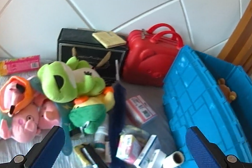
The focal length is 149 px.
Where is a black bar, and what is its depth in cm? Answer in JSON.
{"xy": [98, 164], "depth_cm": 38.0}
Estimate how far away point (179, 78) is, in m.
0.50
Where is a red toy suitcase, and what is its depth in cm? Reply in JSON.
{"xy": [150, 61], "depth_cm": 60.0}
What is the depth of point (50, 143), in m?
0.09
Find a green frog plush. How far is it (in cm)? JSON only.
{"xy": [61, 81], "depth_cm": 35.9}
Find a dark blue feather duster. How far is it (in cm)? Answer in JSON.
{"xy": [116, 119], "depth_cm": 50.4}
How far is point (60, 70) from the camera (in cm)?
37.0
